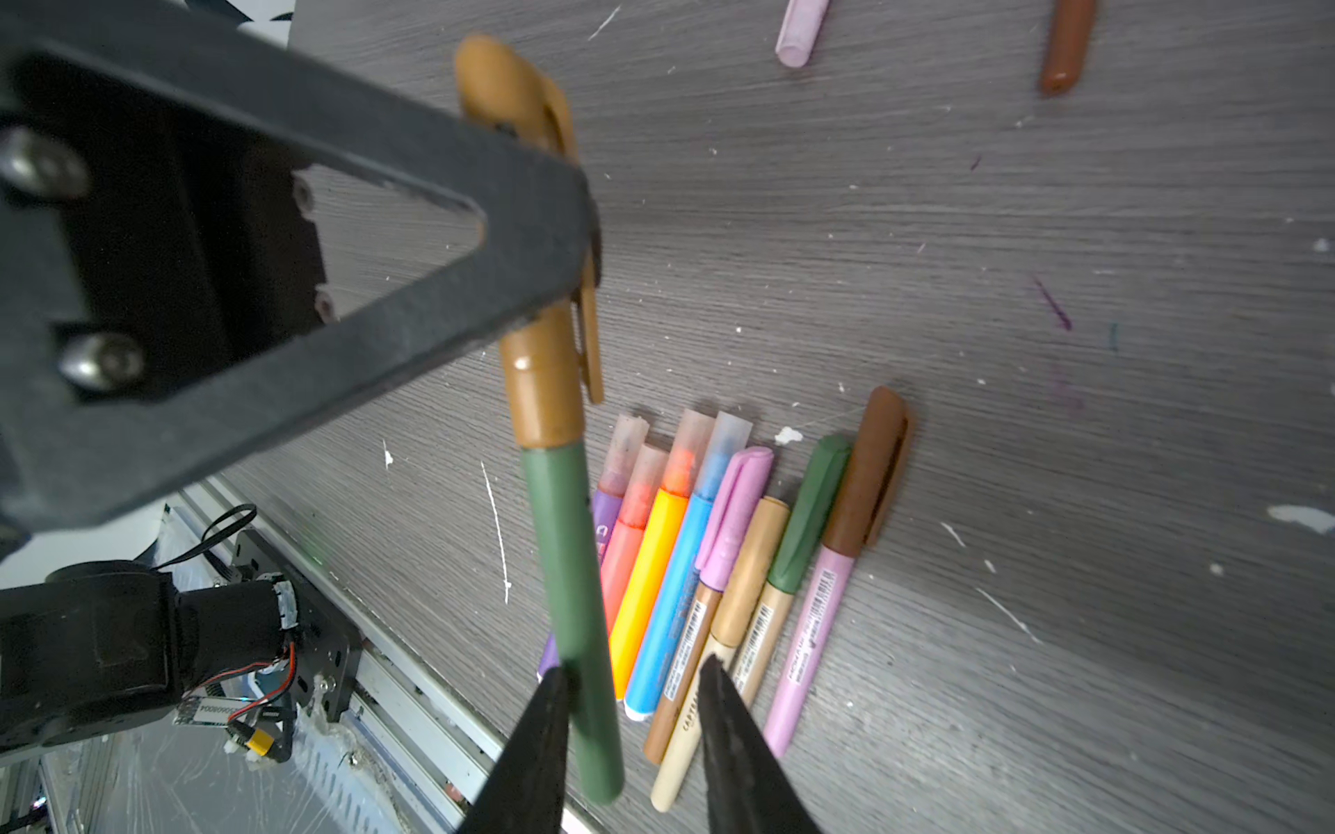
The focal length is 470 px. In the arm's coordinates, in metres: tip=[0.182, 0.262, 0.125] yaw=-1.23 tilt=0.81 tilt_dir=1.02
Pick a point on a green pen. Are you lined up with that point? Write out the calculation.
Green pen: at (571, 563)
Spot straight below the gripper: (635, 687)
Error right in the picture ≈ -0.003 m
Error up in the picture ≈ 0.025 m
Picture right, in the arm's axes = (cos(yaw), sin(yaw)) = (cos(-1.23), sin(-1.23)) = (0.334, -0.942)
Picture up, in the arm's axes = (-sin(yaw), cos(yaw)) = (0.942, 0.334)
Move = error right * picture right + error up * picture up = -0.003 * (0.334, -0.942) + 0.025 * (0.942, 0.334) = (0.023, 0.011) m
New position = tip + move = (0.182, 0.262) + (0.023, 0.011) = (0.205, 0.273) m
Length of the move = sqrt(0.023^2 + 0.011^2) = 0.025 m
Lined up (within 0.02 m)? 0.025 >= 0.02, so no
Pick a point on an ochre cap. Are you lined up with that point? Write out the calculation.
Ochre cap: at (541, 376)
Spot straight below the gripper: (635, 687)
Error right in the picture ≈ 0.000 m
Error up in the picture ≈ 0.055 m
Picture right, in the arm's axes = (cos(yaw), sin(yaw)) = (cos(-1.23), sin(-1.23)) = (0.334, -0.942)
Picture up, in the arm's axes = (-sin(yaw), cos(yaw)) = (0.942, 0.334)
Move = error right * picture right + error up * picture up = 0.000 * (0.334, -0.942) + 0.055 * (0.942, 0.334) = (0.052, 0.018) m
New position = tip + move = (0.182, 0.262) + (0.052, 0.018) = (0.234, 0.280) m
Length of the move = sqrt(0.052^2 + 0.018^2) = 0.055 m
Lined up (within 0.02 m)? 0.055 >= 0.02, so no
